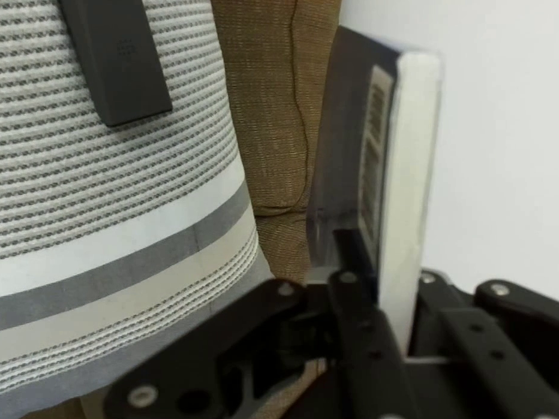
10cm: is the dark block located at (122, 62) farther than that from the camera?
Yes

